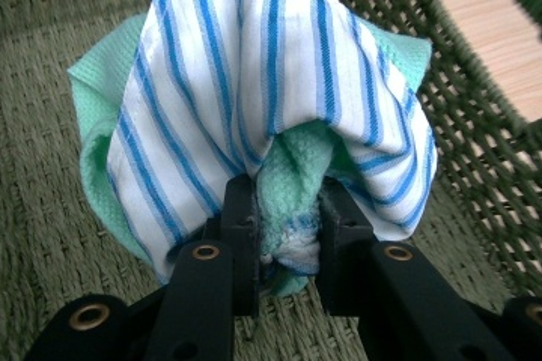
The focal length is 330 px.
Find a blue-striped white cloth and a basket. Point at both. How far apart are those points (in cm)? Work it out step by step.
Blue-striped white cloth: at (252, 68), depth ≈ 7.7 cm
Basket: at (27, 253), depth ≈ 17.9 cm
Difference in the image plane ≈ 14.1 cm
Depth difference = 17.9 - 7.7 = 10.2 cm
Straight-line distance = √(difference in the image plane² + depth difference²) = √(14.1² + 10.2²) = 17.4 cm
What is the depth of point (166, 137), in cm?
9.1
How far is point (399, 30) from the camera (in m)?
0.204
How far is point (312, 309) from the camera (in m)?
0.185
